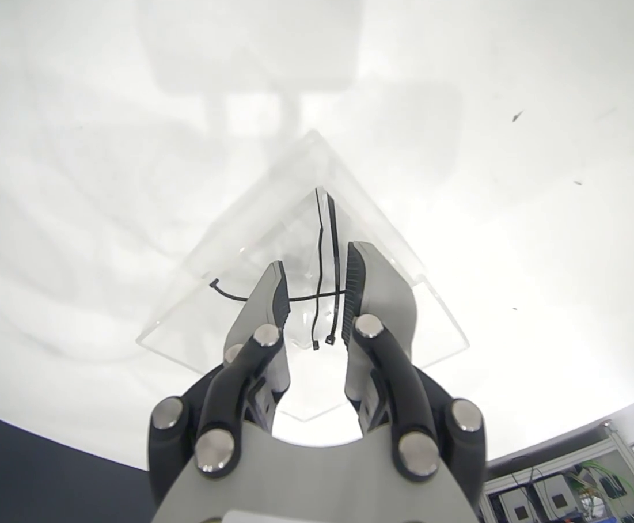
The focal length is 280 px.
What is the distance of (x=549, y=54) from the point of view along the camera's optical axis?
0.285ft

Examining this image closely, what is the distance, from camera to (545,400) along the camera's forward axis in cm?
23.8

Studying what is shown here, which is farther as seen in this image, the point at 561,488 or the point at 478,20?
the point at 561,488

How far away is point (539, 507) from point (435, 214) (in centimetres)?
331.3

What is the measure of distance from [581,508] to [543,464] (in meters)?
0.386

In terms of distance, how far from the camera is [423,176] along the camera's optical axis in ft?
0.365

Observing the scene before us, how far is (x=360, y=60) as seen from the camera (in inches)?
3.43

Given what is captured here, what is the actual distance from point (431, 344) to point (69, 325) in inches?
9.14

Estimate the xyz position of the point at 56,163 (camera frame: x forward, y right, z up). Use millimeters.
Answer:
(102, -107, 40)

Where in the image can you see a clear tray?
(257, 213)

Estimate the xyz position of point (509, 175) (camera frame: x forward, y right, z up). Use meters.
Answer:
(0.112, 0.080, 0.036)

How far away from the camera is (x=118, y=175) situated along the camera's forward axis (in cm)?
10.8

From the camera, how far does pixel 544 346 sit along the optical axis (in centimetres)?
18.9

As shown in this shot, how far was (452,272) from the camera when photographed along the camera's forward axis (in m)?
0.142

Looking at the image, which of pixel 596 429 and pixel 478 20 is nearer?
pixel 478 20

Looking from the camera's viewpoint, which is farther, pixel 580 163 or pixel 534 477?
pixel 534 477

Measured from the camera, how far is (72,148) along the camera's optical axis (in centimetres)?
9.9
